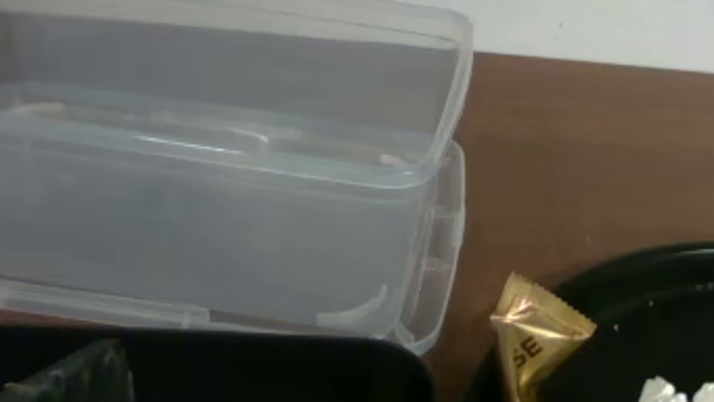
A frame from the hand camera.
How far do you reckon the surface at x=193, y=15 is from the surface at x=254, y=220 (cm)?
21.0cm

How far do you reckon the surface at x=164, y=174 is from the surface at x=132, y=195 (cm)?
2.3cm

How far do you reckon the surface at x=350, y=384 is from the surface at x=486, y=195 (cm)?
18.9cm

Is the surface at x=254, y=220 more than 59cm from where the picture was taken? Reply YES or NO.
NO

